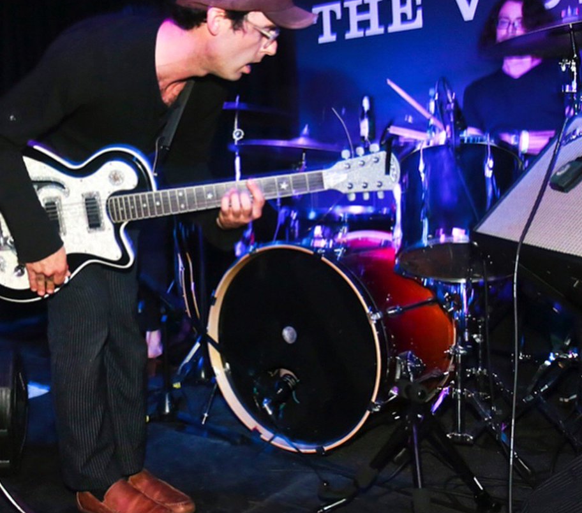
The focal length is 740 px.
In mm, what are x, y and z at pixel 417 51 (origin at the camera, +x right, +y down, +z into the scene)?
(856, -1393, 5008)

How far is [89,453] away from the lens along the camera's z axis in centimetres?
241

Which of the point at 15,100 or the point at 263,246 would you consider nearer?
the point at 15,100

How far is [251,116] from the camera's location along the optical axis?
3.67 meters

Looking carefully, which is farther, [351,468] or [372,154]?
[351,468]

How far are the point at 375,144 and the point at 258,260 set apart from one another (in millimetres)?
938

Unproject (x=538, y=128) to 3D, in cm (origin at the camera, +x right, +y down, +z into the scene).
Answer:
(150, -78, 448)

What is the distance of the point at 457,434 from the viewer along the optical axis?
9.87 feet

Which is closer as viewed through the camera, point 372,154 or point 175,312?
point 372,154

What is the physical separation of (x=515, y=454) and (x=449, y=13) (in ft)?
10.2

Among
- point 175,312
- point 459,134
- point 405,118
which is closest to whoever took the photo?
point 459,134

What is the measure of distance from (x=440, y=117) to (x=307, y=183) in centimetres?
231

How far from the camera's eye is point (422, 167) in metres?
2.90

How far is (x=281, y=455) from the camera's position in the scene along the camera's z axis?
3.12 metres

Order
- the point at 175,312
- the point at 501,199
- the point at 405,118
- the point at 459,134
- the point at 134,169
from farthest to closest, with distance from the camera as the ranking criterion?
1. the point at 405,118
2. the point at 175,312
3. the point at 459,134
4. the point at 134,169
5. the point at 501,199

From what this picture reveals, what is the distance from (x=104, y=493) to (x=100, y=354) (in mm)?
476

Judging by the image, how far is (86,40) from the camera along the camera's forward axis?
2.17m

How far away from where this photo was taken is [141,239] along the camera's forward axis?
4122 millimetres

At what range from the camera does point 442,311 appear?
10.0 feet

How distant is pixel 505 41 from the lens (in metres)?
2.90

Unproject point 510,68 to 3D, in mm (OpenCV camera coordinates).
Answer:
(1363, -1172, 4603)

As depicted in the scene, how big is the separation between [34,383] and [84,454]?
82.3 inches

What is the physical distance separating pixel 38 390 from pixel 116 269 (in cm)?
217
